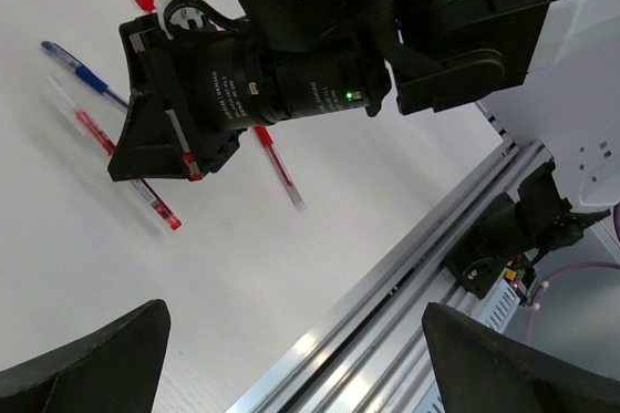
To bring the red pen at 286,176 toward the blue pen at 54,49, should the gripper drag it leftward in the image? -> yes
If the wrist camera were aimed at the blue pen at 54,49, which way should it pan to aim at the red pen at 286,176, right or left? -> right
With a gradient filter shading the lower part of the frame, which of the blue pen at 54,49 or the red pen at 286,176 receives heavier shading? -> the red pen
